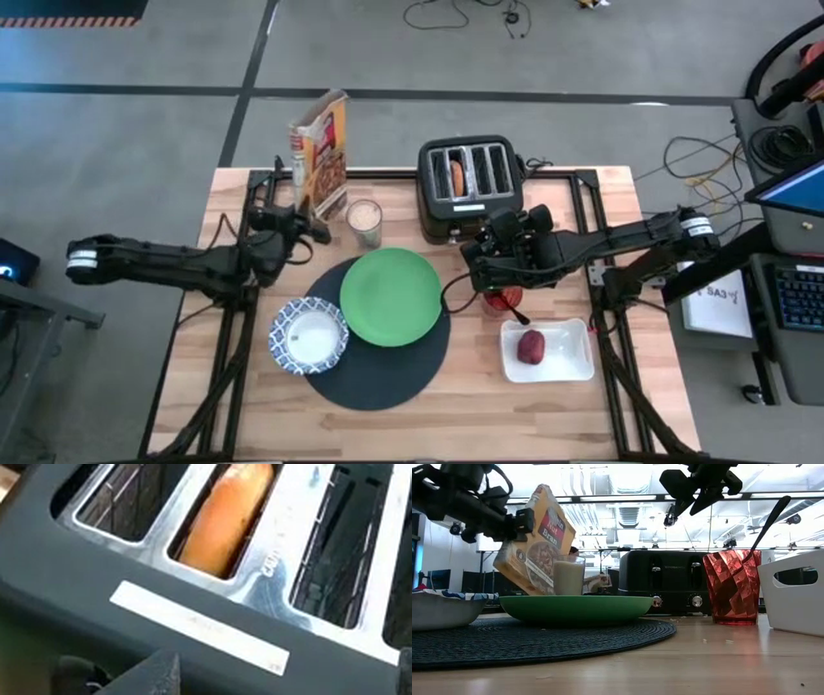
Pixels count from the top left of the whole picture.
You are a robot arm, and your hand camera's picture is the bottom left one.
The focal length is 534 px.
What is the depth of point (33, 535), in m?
0.22
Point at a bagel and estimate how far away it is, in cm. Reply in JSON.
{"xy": [228, 502], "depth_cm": 26.1}
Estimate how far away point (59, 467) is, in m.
0.24
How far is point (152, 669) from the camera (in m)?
0.09
